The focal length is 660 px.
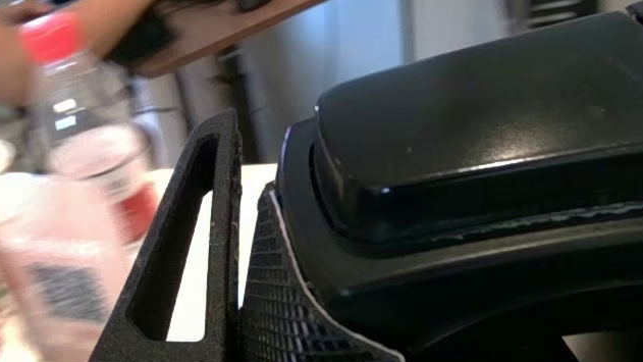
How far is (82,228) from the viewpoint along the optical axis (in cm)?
33.7

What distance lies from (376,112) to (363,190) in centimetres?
1.4

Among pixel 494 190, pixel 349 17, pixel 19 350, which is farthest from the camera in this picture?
pixel 349 17

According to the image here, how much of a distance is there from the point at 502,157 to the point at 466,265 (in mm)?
11

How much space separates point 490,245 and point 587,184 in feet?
0.04

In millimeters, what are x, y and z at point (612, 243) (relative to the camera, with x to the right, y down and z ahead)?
(27, 6, 65)

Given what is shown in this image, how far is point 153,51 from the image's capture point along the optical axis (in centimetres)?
102.7

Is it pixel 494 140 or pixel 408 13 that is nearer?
pixel 494 140

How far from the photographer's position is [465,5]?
160.7cm

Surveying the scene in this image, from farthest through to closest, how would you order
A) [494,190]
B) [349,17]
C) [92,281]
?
[349,17] > [92,281] > [494,190]

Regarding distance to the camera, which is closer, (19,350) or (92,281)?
(92,281)

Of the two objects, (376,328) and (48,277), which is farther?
(48,277)

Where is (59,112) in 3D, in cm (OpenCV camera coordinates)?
(-16.0, -4.2, 38.7)

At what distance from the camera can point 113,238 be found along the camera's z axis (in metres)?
0.34

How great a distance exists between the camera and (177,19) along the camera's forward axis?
3.675ft

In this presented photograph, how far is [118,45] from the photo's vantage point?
1.00 metres

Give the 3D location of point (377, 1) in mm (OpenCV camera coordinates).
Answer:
(135, -450, 1672)

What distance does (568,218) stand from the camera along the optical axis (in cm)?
6.7

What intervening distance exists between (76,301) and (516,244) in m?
0.35

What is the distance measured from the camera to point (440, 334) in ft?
0.23

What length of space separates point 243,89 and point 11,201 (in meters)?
1.10

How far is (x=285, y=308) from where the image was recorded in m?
0.07
